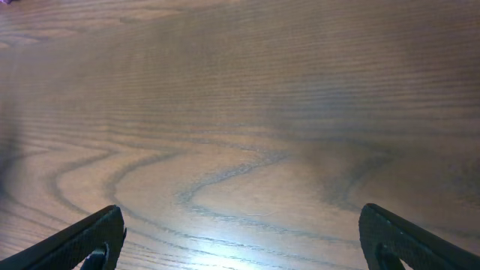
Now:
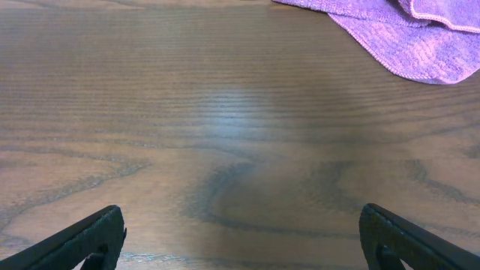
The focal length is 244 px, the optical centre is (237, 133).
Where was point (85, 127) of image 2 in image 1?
[231, 121]
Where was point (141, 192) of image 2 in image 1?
[284, 179]
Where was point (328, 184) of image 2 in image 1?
out of view
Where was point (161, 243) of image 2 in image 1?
[306, 223]
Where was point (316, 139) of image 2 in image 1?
[470, 132]
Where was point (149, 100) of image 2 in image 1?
[281, 94]
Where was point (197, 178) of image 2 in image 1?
[334, 169]
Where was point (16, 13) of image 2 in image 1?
[162, 21]
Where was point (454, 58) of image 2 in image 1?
out of view
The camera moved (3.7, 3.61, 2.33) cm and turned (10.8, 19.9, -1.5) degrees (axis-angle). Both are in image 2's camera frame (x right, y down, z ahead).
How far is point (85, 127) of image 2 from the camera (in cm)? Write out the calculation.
Same point in image 1: (231, 121)
Lens distortion: small
Without the rotation = (231, 121) rotated by (-10.8, -19.9, 1.5) degrees = (141, 167)
Shift in x = 141 − 85 = 56 px
Pixels from centre = 141 − 237 = -96 px
Depth = (focal length × move right − pixels from centre × move ahead) / shift = (244 × 3.7 − (-96) × 2.33) / 56 = (902.8 − (-223.68)) / 56 = 1126.48 / 56 = 20.1 cm
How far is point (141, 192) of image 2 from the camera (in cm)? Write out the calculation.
Same point in image 1: (284, 179)
Lens distortion: small
Without the rotation = (284, 179) rotated by (-10.8, -19.9, 1.5) degrees = (196, 229)
Shift in x = 196 − 141 = 55 px
Pixels from centre = 196 − 237 = -41 px
Depth = (focal length × move right − pixels from centre × move ahead) / shift = (244 × 3.7 − (-41) × 2.33) / 55 = (902.8 − (-95.53)) / 55 = 998.33 / 55 = 18.2 cm
